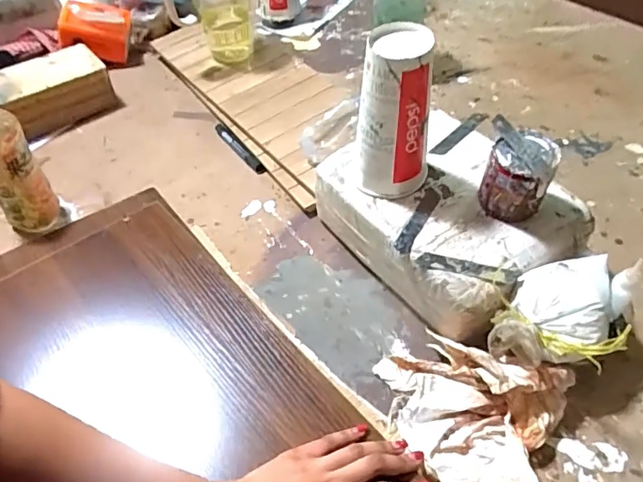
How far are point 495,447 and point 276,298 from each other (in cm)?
29.3

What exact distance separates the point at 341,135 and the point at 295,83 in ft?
0.744

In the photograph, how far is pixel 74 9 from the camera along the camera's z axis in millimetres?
968

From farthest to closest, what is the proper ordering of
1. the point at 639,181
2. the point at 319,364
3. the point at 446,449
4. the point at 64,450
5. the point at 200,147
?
1. the point at 200,147
2. the point at 639,181
3. the point at 319,364
4. the point at 446,449
5. the point at 64,450

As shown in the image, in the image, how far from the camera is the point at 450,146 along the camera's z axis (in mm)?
660

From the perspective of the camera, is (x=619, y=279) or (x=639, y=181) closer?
(x=619, y=279)

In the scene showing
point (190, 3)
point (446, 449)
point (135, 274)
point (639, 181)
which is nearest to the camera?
point (446, 449)

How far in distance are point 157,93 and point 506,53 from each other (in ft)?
2.053

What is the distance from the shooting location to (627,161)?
2.491ft

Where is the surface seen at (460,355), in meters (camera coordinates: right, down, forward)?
(0.141, 0.117, 0.534)

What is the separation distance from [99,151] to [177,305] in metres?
0.390

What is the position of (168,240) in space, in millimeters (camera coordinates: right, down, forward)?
(-203, 0, 676)

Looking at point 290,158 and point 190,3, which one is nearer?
point 290,158

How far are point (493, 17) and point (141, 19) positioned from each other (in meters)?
0.671

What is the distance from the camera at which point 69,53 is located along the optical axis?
921 mm

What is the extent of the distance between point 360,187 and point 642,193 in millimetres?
392

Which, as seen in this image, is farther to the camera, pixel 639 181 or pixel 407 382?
pixel 639 181

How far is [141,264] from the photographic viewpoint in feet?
2.129

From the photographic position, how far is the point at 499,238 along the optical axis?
0.562 metres

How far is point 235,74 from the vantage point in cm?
93.3

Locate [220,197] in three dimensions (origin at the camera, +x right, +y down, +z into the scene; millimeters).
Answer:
(-151, -65, 771)

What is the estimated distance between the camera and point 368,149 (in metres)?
0.567

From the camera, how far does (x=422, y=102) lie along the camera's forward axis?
1.721ft
